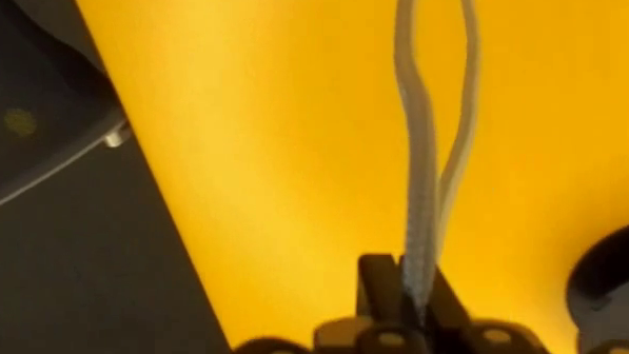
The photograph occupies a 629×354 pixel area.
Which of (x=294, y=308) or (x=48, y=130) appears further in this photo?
(x=294, y=308)

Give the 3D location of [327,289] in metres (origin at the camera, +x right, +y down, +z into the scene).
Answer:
(0.013, 0.125, 0.858)

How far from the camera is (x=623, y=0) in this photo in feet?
2.060

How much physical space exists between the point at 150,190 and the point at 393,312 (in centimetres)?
195.6

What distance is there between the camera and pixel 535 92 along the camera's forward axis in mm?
685

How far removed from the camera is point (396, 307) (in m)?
0.143

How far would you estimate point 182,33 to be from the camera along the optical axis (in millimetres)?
677

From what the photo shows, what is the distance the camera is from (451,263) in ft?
2.667

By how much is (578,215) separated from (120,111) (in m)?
0.451

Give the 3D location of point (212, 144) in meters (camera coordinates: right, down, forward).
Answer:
(-0.101, -0.031, 0.752)

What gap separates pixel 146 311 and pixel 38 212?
459mm

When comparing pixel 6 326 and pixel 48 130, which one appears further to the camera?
pixel 6 326

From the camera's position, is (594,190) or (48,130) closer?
(48,130)

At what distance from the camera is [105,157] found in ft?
6.538

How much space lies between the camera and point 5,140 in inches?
26.19

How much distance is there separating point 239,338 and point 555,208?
40.2 cm

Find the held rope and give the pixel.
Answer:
(420, 155)

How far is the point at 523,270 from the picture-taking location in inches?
31.77
